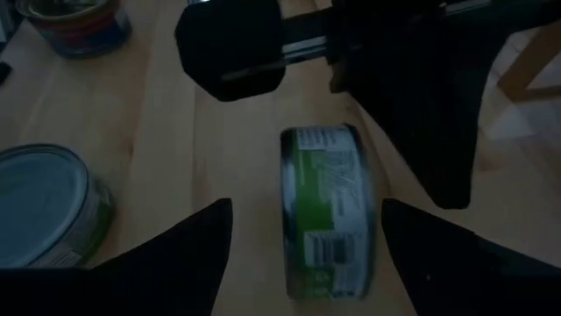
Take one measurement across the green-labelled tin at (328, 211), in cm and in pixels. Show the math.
Real span ≈ 3.4 cm
Opposite edges: (283, 213), (375, 210)
Apparent span = √((375 − 283)² + (213 − 210)²) = 92 px
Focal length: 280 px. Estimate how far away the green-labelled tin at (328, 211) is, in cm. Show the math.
Depth = focal length × real span / apparent span = 280 × 3.4 / 92 = 10.3 cm
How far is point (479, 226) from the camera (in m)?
0.183
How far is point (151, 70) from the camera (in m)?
0.271
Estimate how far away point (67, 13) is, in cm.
27.2
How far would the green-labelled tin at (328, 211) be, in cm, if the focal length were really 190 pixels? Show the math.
Depth = focal length × real span / apparent span = 190 × 3.4 / 92 = 7.0 cm
